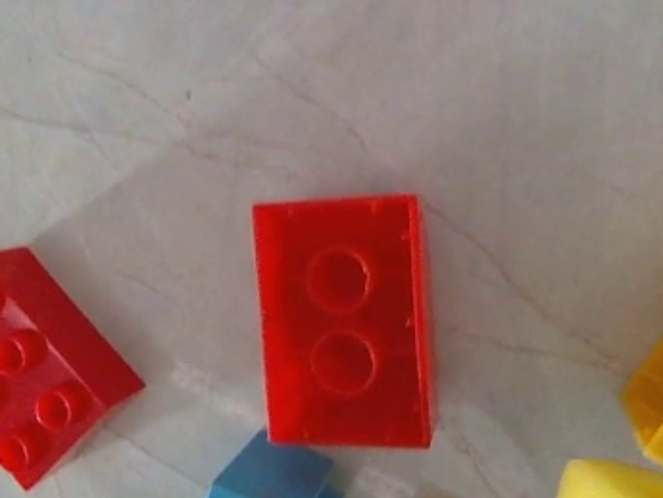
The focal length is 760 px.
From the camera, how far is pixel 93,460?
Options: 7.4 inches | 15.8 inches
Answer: 7.4 inches
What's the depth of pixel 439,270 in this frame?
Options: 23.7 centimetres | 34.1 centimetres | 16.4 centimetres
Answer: 16.4 centimetres
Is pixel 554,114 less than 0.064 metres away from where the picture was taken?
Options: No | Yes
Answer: No
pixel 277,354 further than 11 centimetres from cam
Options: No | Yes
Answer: Yes
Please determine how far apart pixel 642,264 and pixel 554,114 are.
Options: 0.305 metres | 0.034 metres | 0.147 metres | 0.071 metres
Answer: 0.034 metres
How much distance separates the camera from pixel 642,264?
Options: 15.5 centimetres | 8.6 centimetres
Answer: 15.5 centimetres
